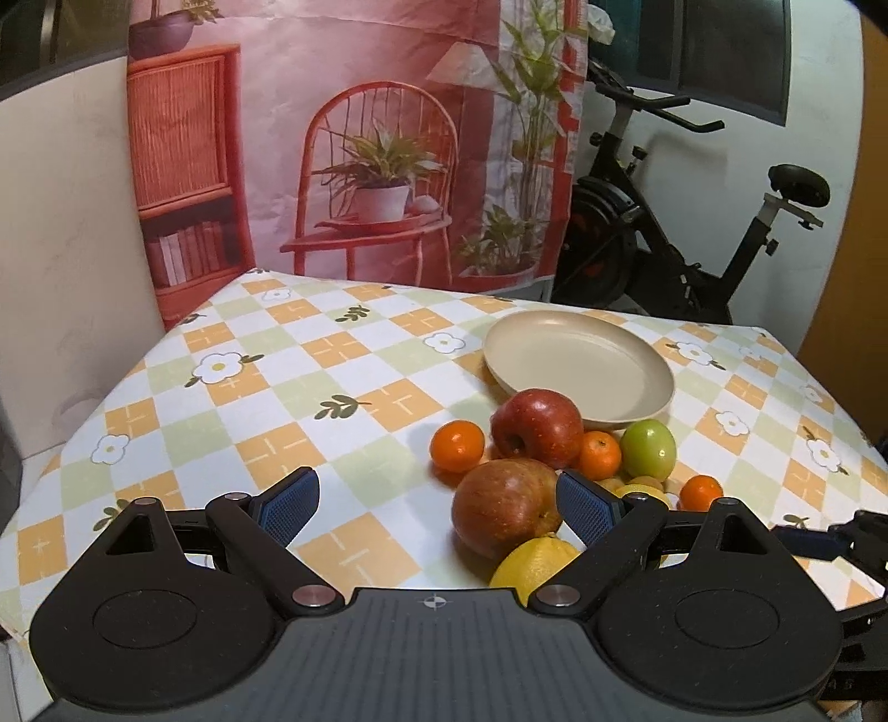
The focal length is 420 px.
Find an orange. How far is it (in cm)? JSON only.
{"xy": [458, 445], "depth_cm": 28.2}
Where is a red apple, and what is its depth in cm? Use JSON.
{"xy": [538, 425], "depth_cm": 26.8}
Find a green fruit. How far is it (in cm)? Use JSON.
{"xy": [645, 445], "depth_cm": 27.3}
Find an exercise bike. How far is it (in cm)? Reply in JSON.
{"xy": [603, 264], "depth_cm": 135.6}
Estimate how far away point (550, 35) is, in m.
0.875
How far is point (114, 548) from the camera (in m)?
0.067
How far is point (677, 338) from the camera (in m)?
0.496
